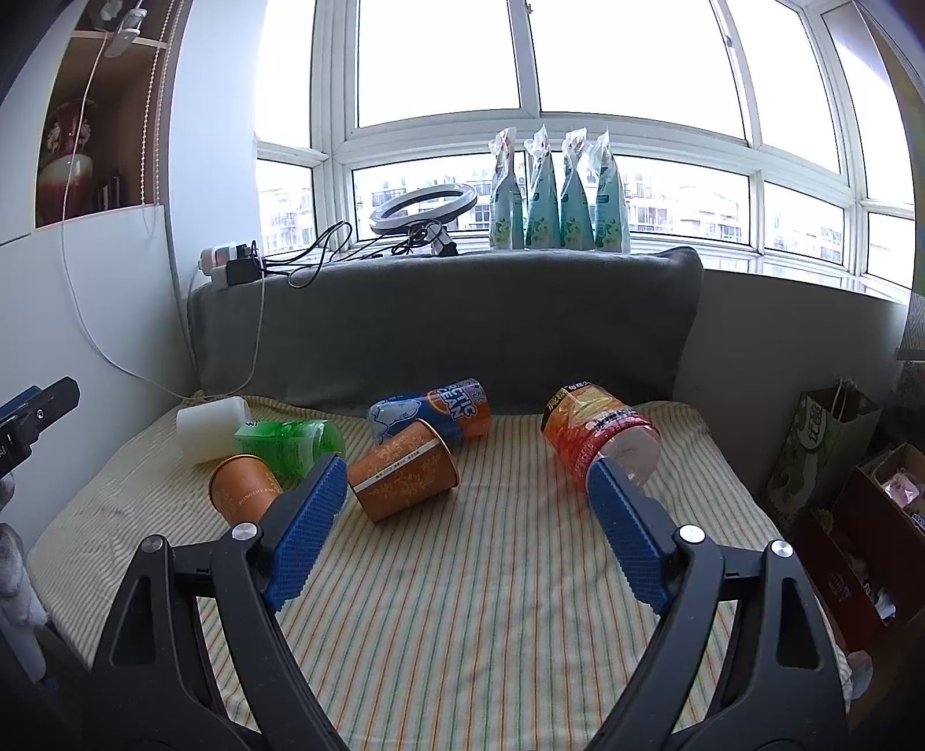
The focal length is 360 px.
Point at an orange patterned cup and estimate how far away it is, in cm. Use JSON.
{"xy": [406, 470], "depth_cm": 27.9}
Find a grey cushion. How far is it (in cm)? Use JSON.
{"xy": [525, 322], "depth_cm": 44.4}
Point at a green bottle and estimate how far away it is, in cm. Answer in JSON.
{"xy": [290, 447], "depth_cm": 30.9}
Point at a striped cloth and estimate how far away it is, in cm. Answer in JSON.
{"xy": [483, 616], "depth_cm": 19.3}
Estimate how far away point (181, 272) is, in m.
0.526
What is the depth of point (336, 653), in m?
0.163
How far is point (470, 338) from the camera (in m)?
0.461
